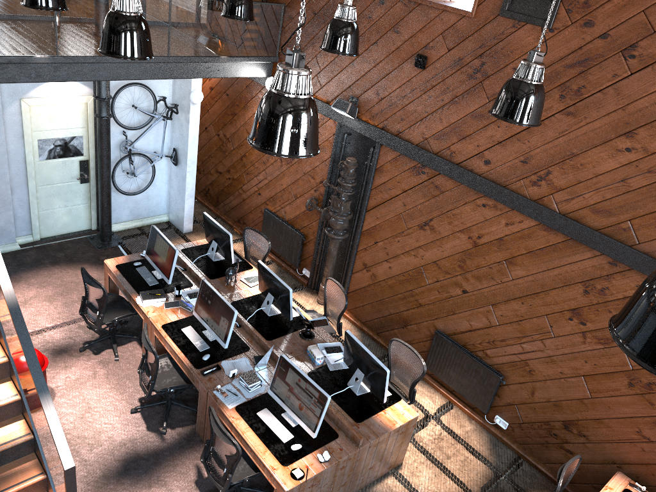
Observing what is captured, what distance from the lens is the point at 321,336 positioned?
6.83 m

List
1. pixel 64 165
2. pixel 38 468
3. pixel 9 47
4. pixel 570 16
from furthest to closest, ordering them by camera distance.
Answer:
pixel 64 165 → pixel 9 47 → pixel 570 16 → pixel 38 468

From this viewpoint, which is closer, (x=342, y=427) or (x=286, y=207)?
(x=342, y=427)

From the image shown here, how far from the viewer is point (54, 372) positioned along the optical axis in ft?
21.6

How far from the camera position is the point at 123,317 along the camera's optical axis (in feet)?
22.5

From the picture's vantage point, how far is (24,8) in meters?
6.00

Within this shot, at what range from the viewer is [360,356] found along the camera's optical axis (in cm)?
593

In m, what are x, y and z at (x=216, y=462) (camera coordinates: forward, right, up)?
(5.19, -1.02, -1.98)

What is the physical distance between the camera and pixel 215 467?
210 inches

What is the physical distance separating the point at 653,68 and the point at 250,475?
16.7ft

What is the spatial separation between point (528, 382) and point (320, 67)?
192 inches

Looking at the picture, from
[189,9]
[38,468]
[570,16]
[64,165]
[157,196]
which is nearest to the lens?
[38,468]

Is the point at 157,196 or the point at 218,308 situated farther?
the point at 157,196

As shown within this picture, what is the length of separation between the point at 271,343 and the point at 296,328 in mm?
421

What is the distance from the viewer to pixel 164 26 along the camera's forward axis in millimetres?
7111

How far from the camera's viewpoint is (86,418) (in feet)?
20.0

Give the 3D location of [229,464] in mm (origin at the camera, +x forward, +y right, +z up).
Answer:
(5077, -885, -1955)

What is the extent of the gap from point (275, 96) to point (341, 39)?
10.1ft

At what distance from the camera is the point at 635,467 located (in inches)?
226

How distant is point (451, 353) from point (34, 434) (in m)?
4.64

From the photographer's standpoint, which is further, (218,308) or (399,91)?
(399,91)

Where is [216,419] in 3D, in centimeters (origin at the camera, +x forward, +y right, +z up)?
(502, -98, -153)

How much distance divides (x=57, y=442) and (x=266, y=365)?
246cm
